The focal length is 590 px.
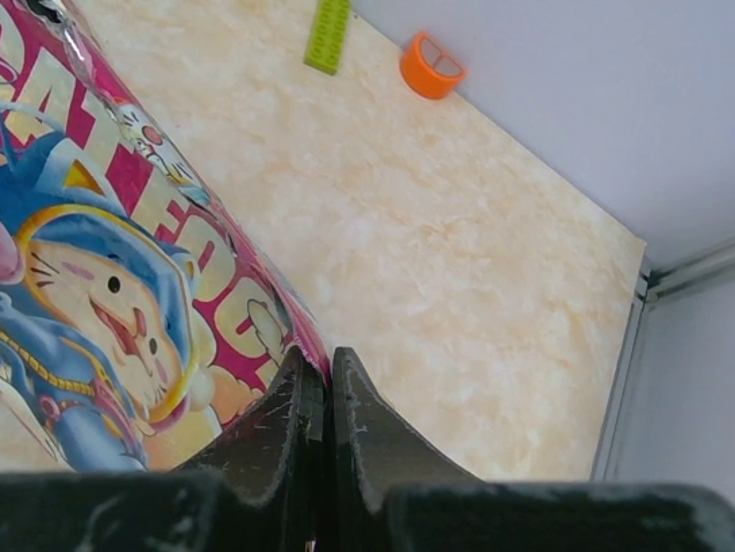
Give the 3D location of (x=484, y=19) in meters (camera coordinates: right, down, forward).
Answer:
(0.111, -0.245, 0.564)

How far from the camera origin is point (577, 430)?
543 millimetres

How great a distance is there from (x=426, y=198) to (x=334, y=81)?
14.3 centimetres

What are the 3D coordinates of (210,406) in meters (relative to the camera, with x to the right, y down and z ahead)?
(-0.048, 0.040, 0.176)

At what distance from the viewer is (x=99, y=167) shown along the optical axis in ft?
0.512

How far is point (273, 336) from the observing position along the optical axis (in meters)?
0.154

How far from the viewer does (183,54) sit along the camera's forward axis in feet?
1.637

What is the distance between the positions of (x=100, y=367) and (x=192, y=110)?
1.082 ft

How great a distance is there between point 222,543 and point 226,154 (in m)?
0.475

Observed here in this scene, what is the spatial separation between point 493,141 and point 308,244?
261 millimetres

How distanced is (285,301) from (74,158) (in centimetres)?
7.2

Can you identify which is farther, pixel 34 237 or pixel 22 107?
pixel 34 237

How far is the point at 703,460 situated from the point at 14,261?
0.562m

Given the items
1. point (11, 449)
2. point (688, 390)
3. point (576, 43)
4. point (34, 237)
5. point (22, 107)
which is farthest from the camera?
point (688, 390)

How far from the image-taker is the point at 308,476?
7.3 cm

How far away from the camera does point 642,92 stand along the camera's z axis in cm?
55.3

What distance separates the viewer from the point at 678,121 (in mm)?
560

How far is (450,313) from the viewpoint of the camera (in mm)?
526

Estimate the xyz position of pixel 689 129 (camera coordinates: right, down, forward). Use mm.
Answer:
(303, -138, 559)

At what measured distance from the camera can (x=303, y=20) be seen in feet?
1.883

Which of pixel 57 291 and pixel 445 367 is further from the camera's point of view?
pixel 445 367

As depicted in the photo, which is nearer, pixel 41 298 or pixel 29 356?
pixel 41 298

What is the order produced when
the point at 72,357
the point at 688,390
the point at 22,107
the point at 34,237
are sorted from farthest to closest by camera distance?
the point at 688,390, the point at 72,357, the point at 34,237, the point at 22,107
